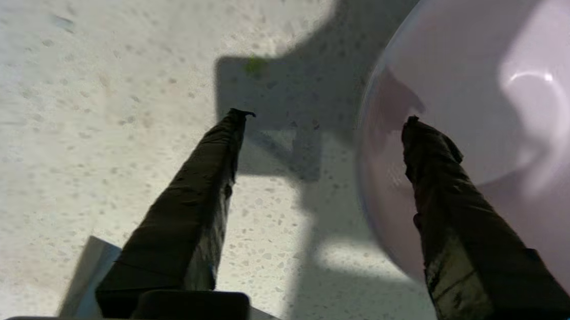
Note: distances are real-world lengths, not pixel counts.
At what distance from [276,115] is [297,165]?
0.028 metres

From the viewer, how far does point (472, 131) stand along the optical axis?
160mm

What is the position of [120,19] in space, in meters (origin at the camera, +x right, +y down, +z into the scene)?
(-0.070, -0.060, 0.140)

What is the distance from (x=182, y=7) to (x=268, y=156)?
76 millimetres

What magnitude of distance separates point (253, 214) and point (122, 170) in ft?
0.237

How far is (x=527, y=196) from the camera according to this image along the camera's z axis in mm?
165

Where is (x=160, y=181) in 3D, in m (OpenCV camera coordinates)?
(-0.065, 0.011, 0.174)

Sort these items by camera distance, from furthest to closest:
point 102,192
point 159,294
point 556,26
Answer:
point 102,192 > point 556,26 > point 159,294

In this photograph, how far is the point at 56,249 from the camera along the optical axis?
0.634 ft

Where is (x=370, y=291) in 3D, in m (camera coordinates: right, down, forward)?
(0.051, 0.078, 0.197)

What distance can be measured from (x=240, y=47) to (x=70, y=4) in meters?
0.074

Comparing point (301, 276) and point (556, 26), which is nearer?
point (556, 26)

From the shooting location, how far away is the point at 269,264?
0.195m

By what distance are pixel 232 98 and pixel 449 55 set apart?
0.314 feet

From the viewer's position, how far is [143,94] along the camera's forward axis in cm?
15.5

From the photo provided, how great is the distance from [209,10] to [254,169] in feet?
0.248

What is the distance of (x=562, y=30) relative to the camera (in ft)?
0.436

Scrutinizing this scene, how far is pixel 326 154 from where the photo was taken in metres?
0.161

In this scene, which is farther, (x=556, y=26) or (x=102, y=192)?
(x=102, y=192)

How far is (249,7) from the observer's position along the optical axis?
135 millimetres

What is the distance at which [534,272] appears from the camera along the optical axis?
7.0cm

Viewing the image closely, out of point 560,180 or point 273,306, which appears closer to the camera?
point 560,180

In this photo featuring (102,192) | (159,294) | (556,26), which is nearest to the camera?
(159,294)
